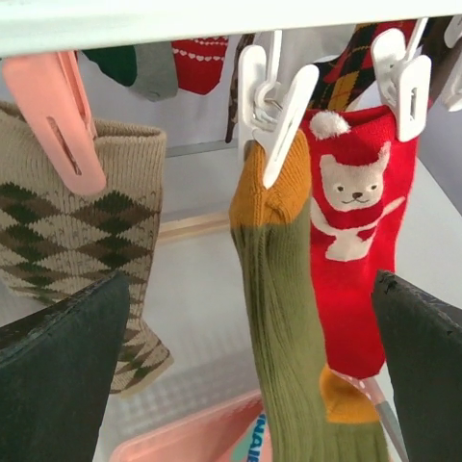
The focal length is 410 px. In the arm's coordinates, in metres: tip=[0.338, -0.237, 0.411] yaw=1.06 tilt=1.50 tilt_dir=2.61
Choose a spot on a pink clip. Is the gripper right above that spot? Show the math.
Pink clip: pixel (64, 127)
Where the gripper would land: (170, 447)
Offset right in the image ≈ -0.067 m
Offset up in the image ≈ 0.032 m
Image right, in the arm's axes = (cos(yaw), sin(yaw)) = (cos(1.06), sin(1.06)) = (0.489, 0.872)
Image up, in the arm's axes = (-sin(yaw), cos(yaw)) = (-0.872, 0.489)
Move = offset right * image right + offset up * image up = -0.067 * (0.489, 0.872) + 0.032 * (-0.872, 0.489) = (-0.061, -0.043) m
Target = tip + move = (0.338, -0.237) + (-0.061, -0.043) = (0.277, -0.280) m
Distance to move = sqrt((-0.061)^2 + (-0.043)^2) = 0.075 m
Lined up (within 0.02 m)? 0.075 >= 0.02, so no
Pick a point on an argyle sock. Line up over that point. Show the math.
Argyle sock: pixel (66, 238)
Where the gripper would land: (170, 447)
Offset right in the image ≈ -0.073 m
Offset up in the image ≈ 0.029 m
Image right, in the arm's axes = (cos(yaw), sin(yaw)) = (cos(1.06), sin(1.06)) = (0.489, 0.872)
Image up, in the arm's axes = (-sin(yaw), cos(yaw)) = (-0.872, 0.489)
Move = offset right * image right + offset up * image up = -0.073 * (0.489, 0.872) + 0.029 * (-0.872, 0.489) = (-0.061, -0.049) m
Target = tip + move = (0.338, -0.237) + (-0.061, -0.049) = (0.277, -0.286) m
Distance to move = sqrt((-0.061)^2 + (-0.049)^2) = 0.078 m
Lined up before moving (within 0.02 m)? 0.078 >= 0.02, so no
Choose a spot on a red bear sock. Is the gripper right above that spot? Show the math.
Red bear sock: pixel (364, 164)
Where the gripper would land: (170, 447)
Offset right in the image ≈ 0.059 m
Offset up in the image ≈ 0.074 m
Image right, in the arm's axes = (cos(yaw), sin(yaw)) = (cos(1.06), sin(1.06)) = (0.489, 0.872)
Image up, in the arm's axes = (-sin(yaw), cos(yaw)) = (-0.872, 0.489)
Move = offset right * image right + offset up * image up = 0.059 * (0.489, 0.872) + 0.074 * (-0.872, 0.489) = (-0.036, 0.088) m
Target = tip + move = (0.338, -0.237) + (-0.036, 0.088) = (0.302, -0.149) m
Distance to move = sqrt((-0.036)^2 + 0.088^2) = 0.095 m
Lined up (within 0.02 m)? 0.095 >= 0.02, so no
